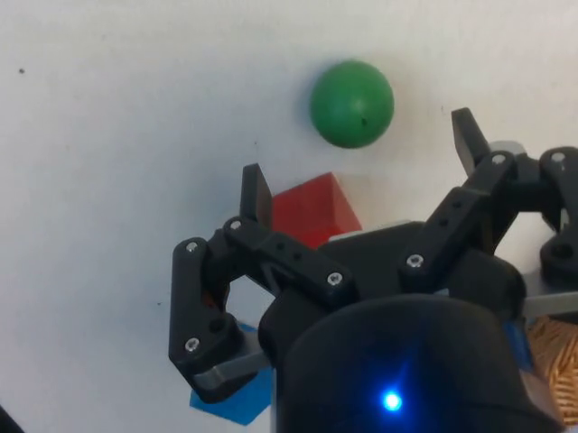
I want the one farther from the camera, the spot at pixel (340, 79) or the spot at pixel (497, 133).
the spot at pixel (497, 133)
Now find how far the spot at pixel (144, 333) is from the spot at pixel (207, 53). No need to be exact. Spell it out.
two hundred thirty-two millimetres
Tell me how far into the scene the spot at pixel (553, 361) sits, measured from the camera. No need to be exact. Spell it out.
four hundred eleven millimetres
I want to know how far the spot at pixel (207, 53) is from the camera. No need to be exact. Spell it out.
two hundred ninety millimetres
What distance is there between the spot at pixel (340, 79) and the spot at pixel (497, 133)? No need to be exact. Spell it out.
one hundred nine millimetres
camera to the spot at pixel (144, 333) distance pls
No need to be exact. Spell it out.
four hundred twenty-seven millimetres
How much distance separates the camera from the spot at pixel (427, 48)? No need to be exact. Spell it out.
two hundred eighty-eight millimetres
